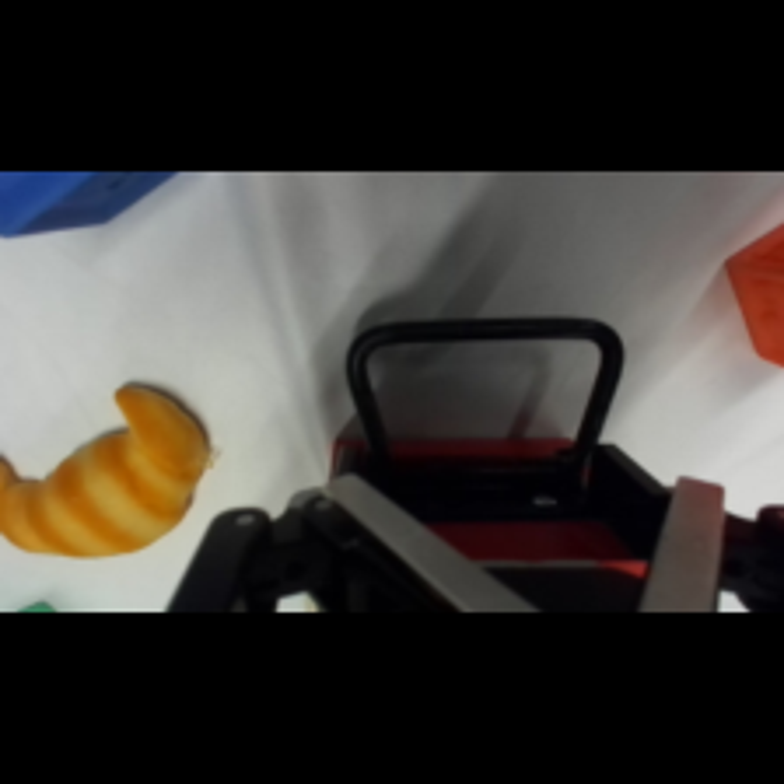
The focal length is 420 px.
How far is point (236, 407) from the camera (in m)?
0.196
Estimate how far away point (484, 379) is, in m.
0.200
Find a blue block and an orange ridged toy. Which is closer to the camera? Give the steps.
Blue block: pixel (29, 201), depth ≈ 11.5 cm
Orange ridged toy: pixel (127, 491), depth ≈ 18.5 cm
Depths: 11.5 < 18.5
Closer to the camera: blue block
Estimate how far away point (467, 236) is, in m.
0.173
